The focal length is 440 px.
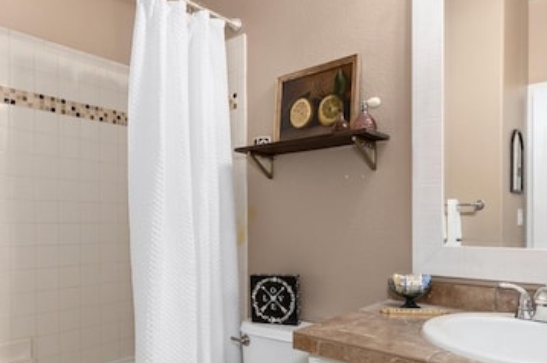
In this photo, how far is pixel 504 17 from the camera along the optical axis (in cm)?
139

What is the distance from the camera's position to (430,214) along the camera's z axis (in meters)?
1.43

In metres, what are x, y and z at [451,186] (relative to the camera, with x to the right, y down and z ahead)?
(0.55, 0.02, 1.41)

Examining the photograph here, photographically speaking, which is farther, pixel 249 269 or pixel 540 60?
pixel 249 269

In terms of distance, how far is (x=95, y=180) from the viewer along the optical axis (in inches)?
84.1

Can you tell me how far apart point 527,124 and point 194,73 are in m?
1.15

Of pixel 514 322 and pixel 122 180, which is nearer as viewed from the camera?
pixel 514 322

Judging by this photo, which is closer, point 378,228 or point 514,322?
point 514,322

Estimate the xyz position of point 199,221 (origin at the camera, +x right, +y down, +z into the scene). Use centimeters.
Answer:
(-28, 16, 164)

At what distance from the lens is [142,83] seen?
1609 millimetres

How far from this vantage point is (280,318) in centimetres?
167

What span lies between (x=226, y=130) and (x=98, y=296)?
106 cm

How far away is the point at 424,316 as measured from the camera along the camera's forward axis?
125cm

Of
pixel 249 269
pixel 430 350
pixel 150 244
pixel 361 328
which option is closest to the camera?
pixel 430 350

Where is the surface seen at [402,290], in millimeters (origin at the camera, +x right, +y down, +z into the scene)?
(388, 336, 1321)

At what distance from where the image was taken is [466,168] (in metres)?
1.40

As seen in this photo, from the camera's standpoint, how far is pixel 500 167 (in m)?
1.35

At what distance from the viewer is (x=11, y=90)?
6.13ft

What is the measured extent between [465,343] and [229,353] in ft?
3.31

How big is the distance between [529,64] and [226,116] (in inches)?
41.2

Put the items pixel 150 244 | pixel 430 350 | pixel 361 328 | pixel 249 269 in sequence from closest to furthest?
pixel 430 350 → pixel 361 328 → pixel 150 244 → pixel 249 269

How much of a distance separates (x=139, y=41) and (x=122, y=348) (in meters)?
1.50

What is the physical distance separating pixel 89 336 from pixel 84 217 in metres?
0.58
